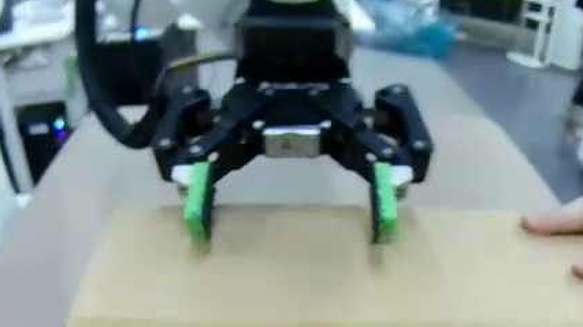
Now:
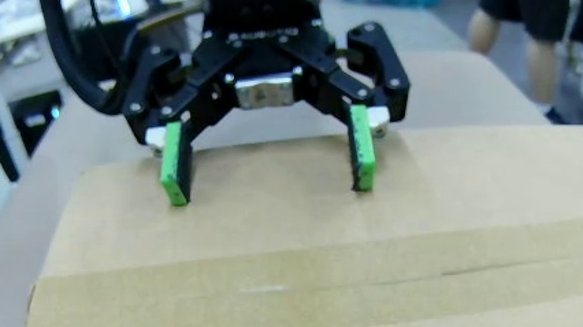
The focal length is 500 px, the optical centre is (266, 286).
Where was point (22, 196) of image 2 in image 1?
[32, 215]
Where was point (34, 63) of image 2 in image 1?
[42, 69]
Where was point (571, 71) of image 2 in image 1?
[570, 134]
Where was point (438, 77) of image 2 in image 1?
[448, 140]
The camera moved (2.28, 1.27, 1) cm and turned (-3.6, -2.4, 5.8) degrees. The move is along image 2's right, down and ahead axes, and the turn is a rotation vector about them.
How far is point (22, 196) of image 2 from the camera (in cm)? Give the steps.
In image 1: (32, 215)
Lens distortion: too large to triangulate
Estimated depth ≈ 46.3 cm
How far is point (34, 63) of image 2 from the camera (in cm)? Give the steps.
In image 1: (42, 69)
Lens distortion: too large to triangulate
Estimated depth ≈ 286.3 cm
